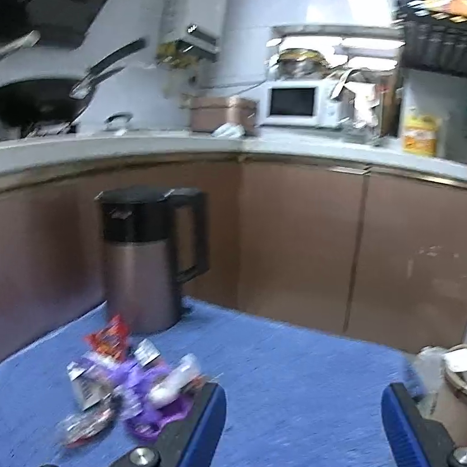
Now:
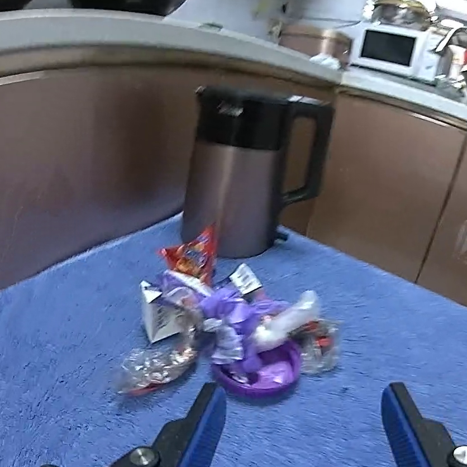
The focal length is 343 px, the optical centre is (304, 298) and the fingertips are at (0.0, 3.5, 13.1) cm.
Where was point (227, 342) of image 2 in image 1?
[126, 402]
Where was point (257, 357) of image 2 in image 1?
[157, 411]
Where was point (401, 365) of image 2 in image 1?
[285, 404]
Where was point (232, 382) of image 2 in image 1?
[136, 432]
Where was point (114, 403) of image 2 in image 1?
[59, 454]
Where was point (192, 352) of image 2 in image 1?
[110, 412]
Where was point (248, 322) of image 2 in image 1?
[141, 386]
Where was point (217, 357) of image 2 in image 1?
[125, 414]
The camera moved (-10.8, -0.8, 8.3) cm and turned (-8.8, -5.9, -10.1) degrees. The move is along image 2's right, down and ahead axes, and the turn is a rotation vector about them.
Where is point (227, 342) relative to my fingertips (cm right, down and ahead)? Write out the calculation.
In image 1: (126, 402)
Lens distortion: too large to triangulate
Depth by eye ~ 28.1 cm
Right of the camera = (x - centre x) * depth / focal length = (227 - 304) * 28.1 / 343 = -6.3 cm
Down from the camera = (y - centre y) * depth / focal length = (342 - 298) * 28.1 / 343 = 3.6 cm
Offset = (right, down, depth) - fingertips = (-6.3, 3.6, 28.1) - (0.0, 3.5, 13.1) = (-6.3, 0.1, 15.0) cm
If I closed now, would that point be between the fingertips? no
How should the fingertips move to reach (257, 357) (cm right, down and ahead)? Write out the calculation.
In image 1: (157, 411)
Lens distortion: too large to triangulate
Depth by eye ~ 30.7 cm
Right of the camera = (x - centre x) * depth / focal length = (257 - 304) * 30.7 / 343 = -4.2 cm
Down from the camera = (y - centre y) * depth / focal length = (357 - 298) * 30.7 / 343 = 5.3 cm
Offset = (right, down, depth) - fingertips = (-4.2, 5.3, 30.7) - (0.0, 3.5, 13.1) = (-4.2, 1.8, 17.6) cm
If I closed now, would that point be between the fingertips? no
